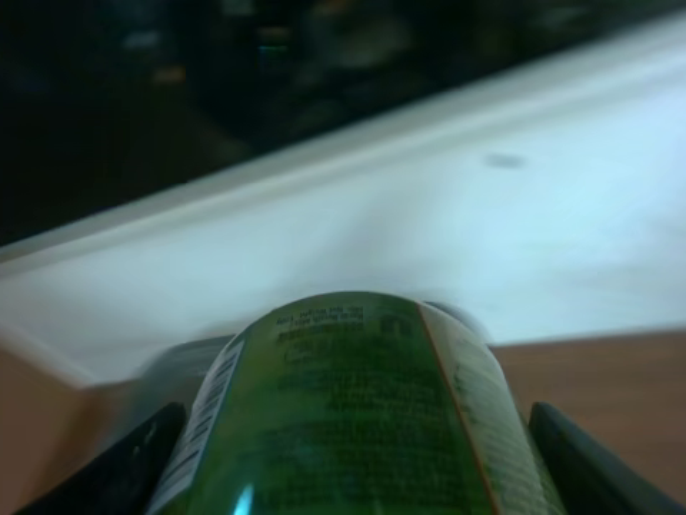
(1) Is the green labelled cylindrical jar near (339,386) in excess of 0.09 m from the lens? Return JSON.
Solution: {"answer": false}
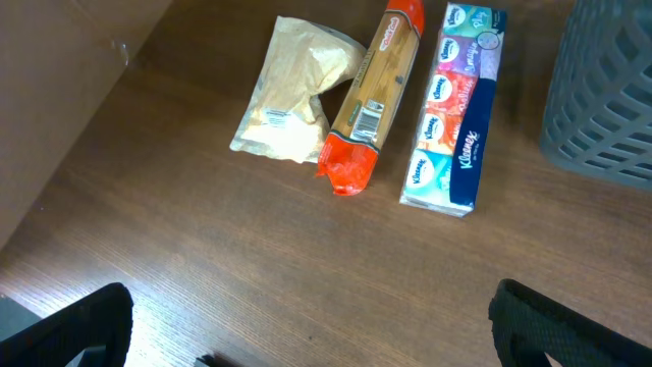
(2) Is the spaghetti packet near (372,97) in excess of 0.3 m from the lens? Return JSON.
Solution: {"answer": true}
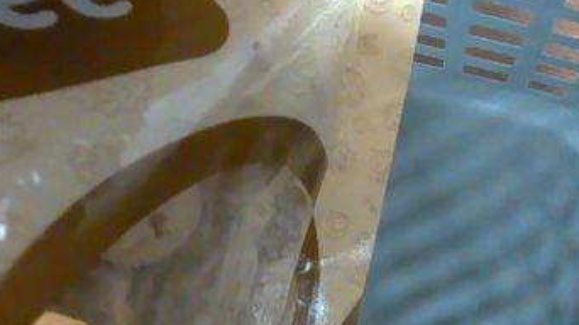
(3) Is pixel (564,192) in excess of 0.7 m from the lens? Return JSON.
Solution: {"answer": false}
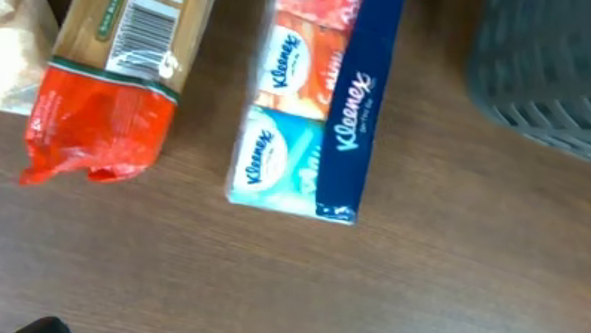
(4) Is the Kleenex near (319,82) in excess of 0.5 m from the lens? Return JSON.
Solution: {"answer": false}
